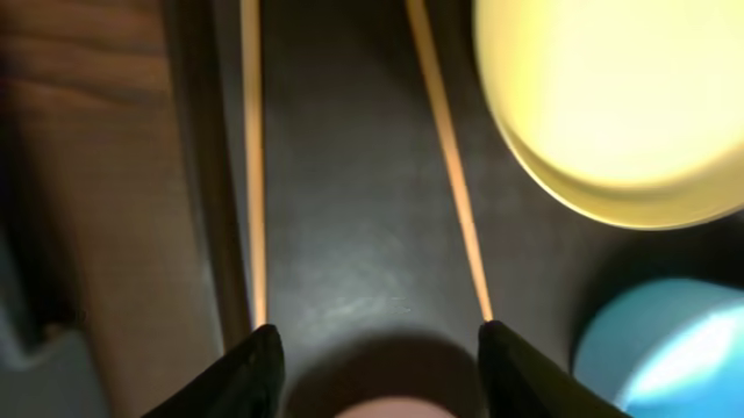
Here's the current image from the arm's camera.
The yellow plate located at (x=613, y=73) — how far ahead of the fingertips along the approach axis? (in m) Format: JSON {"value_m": 0.103}
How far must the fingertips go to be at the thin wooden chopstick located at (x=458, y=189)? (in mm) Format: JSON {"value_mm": 97}
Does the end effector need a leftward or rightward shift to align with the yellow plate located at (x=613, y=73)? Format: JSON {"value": "right"}
